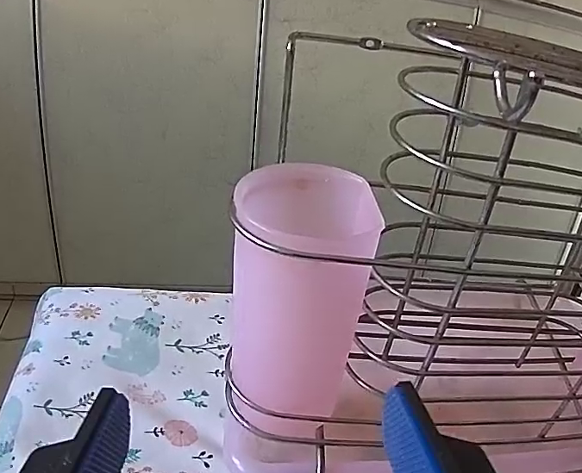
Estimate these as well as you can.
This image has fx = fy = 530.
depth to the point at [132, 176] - 37.8 inches
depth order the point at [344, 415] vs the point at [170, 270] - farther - the point at [170, 270]
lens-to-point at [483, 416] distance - 11.2 inches
